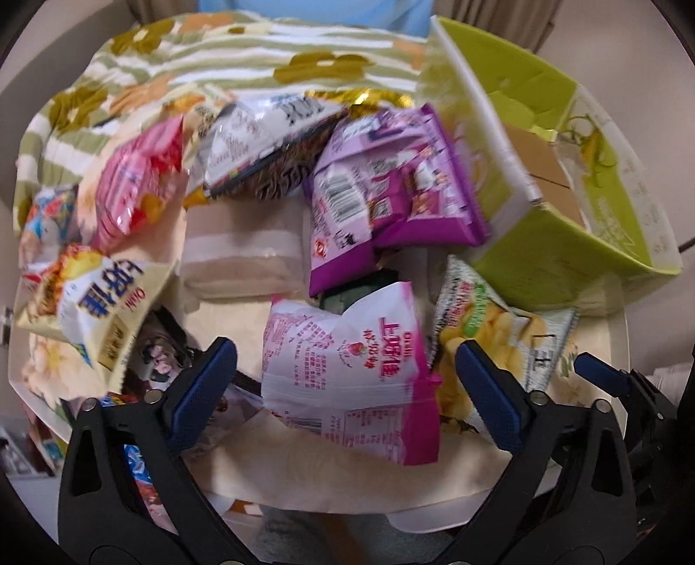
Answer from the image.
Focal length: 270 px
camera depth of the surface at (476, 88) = 11.4 centimetres
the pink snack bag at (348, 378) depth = 10.5 centimetres
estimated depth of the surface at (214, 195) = 12.1 centimetres
